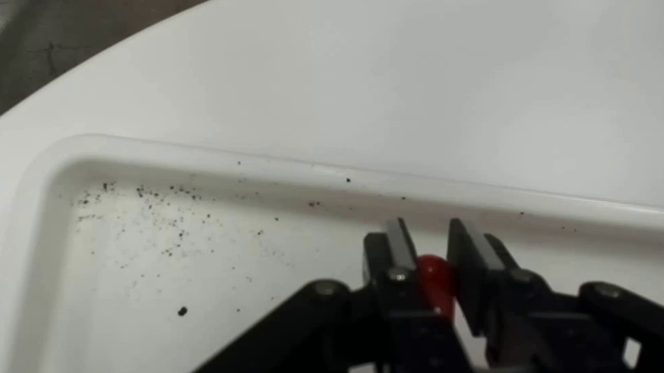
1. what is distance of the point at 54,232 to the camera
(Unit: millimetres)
roughly 230 mm
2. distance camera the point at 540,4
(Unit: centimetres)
roughly 28.5 cm
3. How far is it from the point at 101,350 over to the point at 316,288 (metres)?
roughly 0.161 m
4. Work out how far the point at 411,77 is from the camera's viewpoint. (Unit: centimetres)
roughly 27.3 cm
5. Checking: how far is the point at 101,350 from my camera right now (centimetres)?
roughly 23.0 cm
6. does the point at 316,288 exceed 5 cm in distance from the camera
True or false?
true
